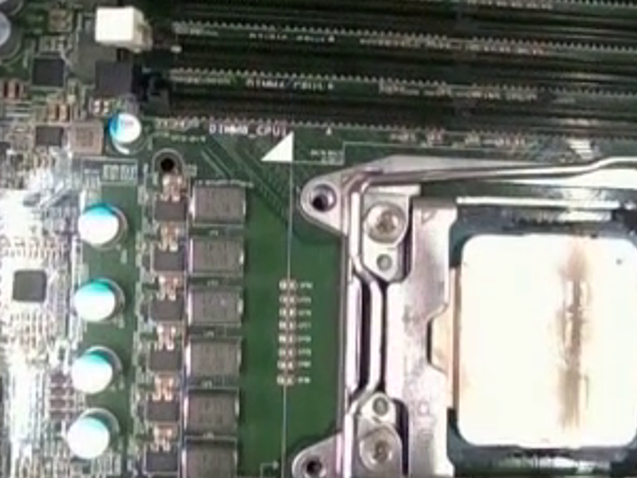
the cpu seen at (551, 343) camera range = 17 cm
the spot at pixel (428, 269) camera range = 17 cm
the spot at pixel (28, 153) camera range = 17 cm
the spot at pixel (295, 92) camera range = 18 cm
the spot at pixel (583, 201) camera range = 18 cm
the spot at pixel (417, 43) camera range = 18 cm
